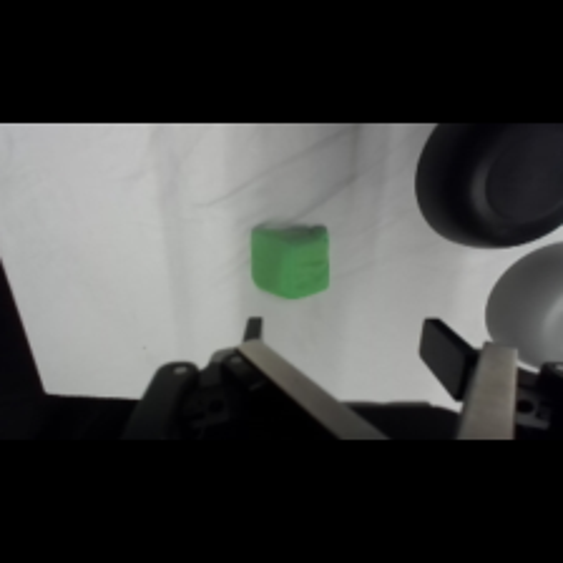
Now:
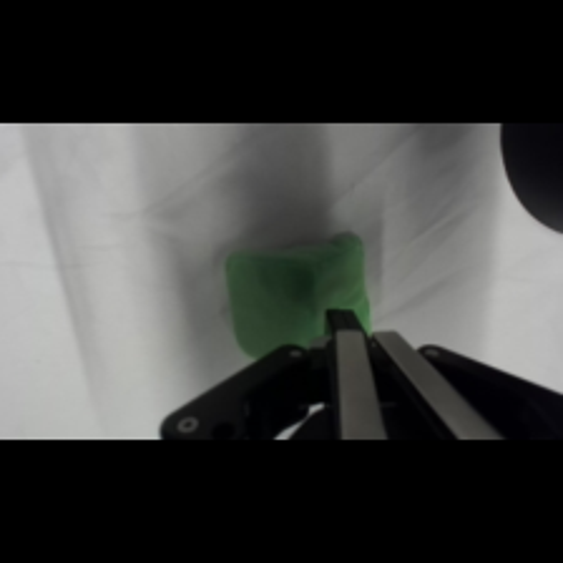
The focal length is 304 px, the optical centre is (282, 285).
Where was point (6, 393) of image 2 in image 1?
[133, 287]
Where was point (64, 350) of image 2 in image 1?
[164, 269]
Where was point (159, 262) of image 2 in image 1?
[217, 229]
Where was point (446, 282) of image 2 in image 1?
[377, 261]
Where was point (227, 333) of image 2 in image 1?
[249, 272]
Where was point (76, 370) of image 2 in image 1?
[169, 281]
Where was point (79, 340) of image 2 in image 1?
[172, 265]
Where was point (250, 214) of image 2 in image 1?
[268, 209]
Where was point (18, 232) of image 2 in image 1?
[150, 205]
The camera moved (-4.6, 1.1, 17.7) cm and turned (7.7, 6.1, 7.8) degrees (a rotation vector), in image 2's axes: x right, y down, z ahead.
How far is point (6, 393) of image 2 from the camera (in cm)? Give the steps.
Match in image 1: (133, 287)
Lens distortion: small
With the camera's turn undone = (133, 287) rotated by (-7.7, -6.1, -7.8) degrees = (93, 354)
Disparity in x = 93 - 6 = 87 px
Pixels from centre = 93 - 282 = -189 px
Depth = (focal length * move right - pixels from centre * move ahead) / disparity = (304 * (-4.6) - (-189) * 17.7) / 87 = (-1398.4 - (-3345.3)) / 87 = 1946.9 / 87 = 22.4 cm
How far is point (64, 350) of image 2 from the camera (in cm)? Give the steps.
Match in image 1: (164, 269)
Lens distortion: small
With the camera's turn undone = (164, 269) rotated by (-7.7, -6.1, -7.8) degrees = (126, 329)
Disparity in x = 126 - 64 = 62 px
Pixels from centre = 126 - 282 = -156 px
Depth = (focal length * move right - pixels from centre * move ahead) / disparity = (304 * (-4.6) - (-156) * 17.7) / 62 = (-1398.4 - (-2761.2)) / 62 = 1362.8 / 62 = 22.0 cm
